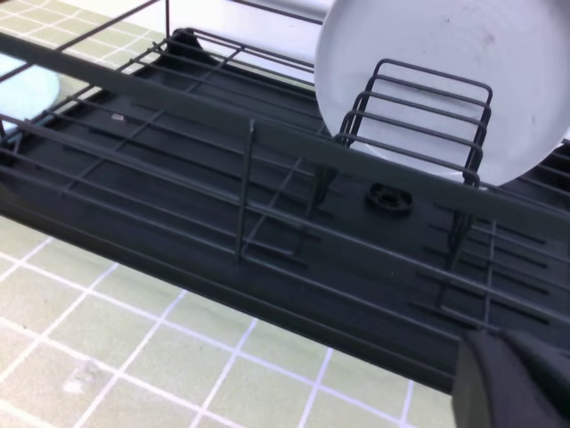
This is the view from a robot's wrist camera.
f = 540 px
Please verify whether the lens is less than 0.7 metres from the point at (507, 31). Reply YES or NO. YES
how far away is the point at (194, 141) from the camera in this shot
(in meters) Maybe 0.372 metres.
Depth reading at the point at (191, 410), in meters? Roughly 0.235 metres from the viewpoint.
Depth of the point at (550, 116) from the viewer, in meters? 0.307 metres, roughly.
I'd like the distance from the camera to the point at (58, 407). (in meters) The camera is 0.225 metres from the point at (58, 407).
